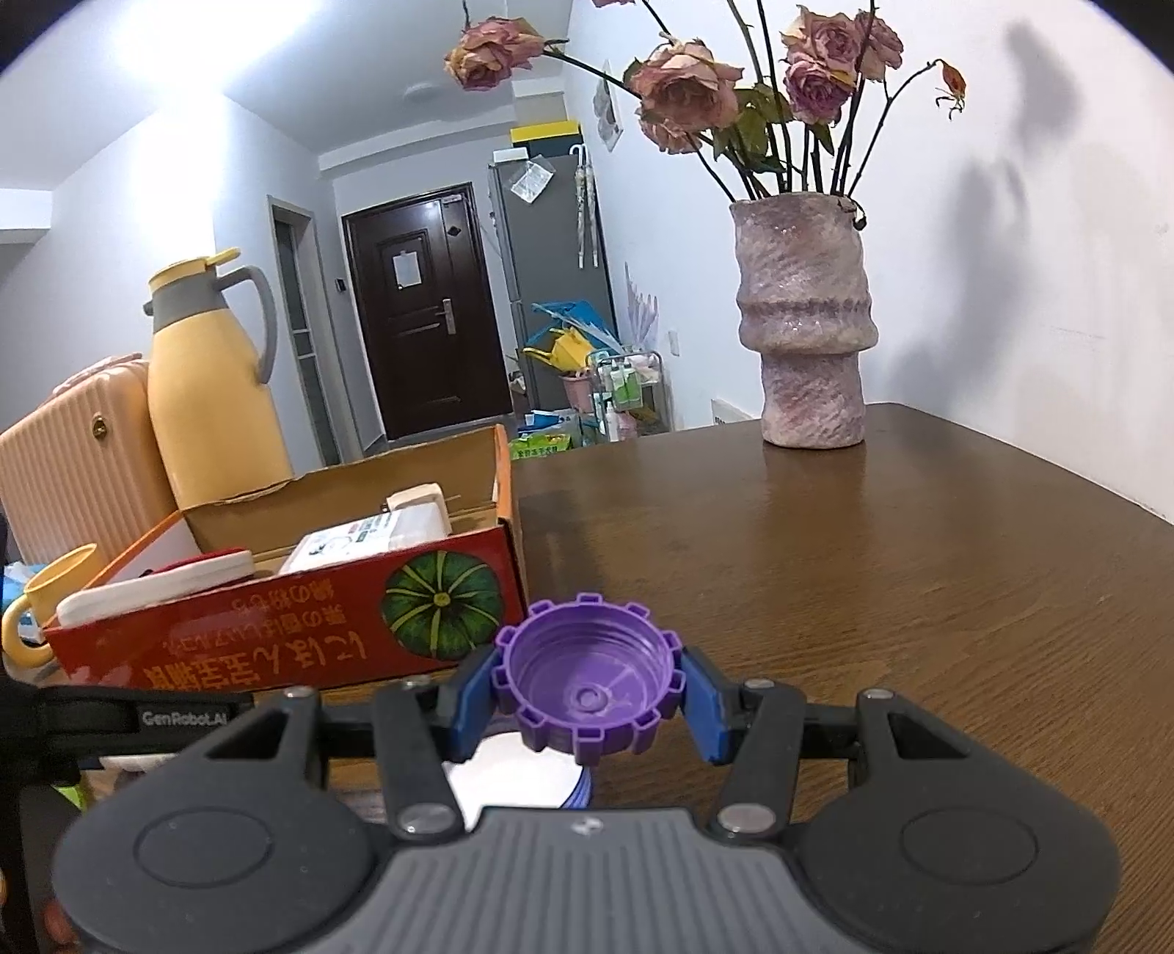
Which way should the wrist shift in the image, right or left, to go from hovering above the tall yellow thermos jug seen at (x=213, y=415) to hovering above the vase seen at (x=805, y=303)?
right
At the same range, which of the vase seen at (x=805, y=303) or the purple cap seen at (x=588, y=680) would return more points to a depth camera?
the vase
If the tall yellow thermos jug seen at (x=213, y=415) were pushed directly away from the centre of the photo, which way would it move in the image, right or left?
left
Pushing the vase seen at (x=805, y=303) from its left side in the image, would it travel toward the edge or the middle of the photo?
the edge
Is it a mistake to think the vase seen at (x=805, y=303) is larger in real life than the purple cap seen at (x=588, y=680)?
no
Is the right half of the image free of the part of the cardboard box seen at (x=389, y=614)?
yes
